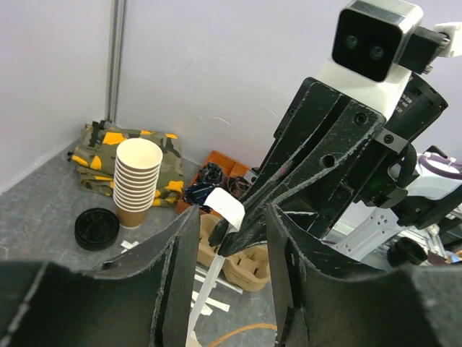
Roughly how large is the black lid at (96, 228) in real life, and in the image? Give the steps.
Real span: about 9.2 cm
Endpoints: (96, 208), (96, 249)
Span in the image = 249 - 208 = 41 px
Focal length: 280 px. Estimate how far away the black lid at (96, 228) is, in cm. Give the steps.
Depth = focal length * real span / span in the image = 280 * 9.2 / 41 = 62.8 cm
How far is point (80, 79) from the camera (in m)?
0.743
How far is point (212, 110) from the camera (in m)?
0.865
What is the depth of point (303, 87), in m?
0.200
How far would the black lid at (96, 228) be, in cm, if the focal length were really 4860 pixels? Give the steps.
Depth = focal length * real span / span in the image = 4860 * 9.2 / 41 = 1090.5 cm
